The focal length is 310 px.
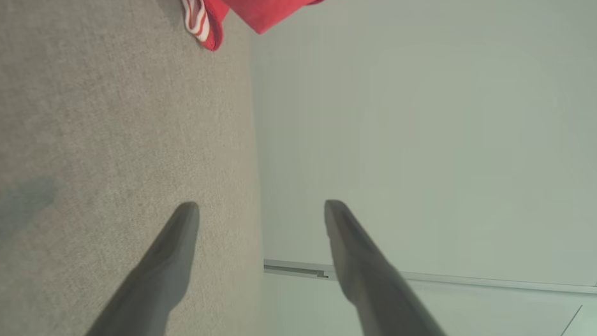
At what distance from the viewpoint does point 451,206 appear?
763 mm

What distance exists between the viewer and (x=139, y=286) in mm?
69

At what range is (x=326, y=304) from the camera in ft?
3.293

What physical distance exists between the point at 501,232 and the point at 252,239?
0.645 metres

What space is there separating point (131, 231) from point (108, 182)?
31 mm

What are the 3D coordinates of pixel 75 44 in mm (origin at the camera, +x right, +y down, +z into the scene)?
(-82, -45, 105)

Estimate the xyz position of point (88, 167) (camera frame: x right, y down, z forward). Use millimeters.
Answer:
(-84, 0, 117)

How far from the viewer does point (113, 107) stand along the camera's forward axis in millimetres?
128

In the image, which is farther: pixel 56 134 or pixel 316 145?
pixel 316 145

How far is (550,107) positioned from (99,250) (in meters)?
0.750

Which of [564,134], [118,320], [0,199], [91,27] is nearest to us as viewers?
[118,320]

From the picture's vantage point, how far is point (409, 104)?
2.157 ft

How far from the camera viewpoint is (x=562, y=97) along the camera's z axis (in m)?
0.601

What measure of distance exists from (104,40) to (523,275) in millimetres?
999

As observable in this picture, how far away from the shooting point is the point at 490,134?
26.17 inches

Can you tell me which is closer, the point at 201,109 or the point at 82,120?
the point at 82,120

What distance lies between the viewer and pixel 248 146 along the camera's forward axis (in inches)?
14.42

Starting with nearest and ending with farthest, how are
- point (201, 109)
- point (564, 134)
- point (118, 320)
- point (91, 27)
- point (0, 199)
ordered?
point (118, 320), point (0, 199), point (91, 27), point (201, 109), point (564, 134)

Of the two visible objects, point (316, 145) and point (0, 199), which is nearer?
point (0, 199)

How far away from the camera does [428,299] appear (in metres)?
0.893

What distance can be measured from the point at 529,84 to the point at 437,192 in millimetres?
278

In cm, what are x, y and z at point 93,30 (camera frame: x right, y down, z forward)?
(-8.0, -5.4, 11.3)

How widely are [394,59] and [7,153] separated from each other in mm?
631
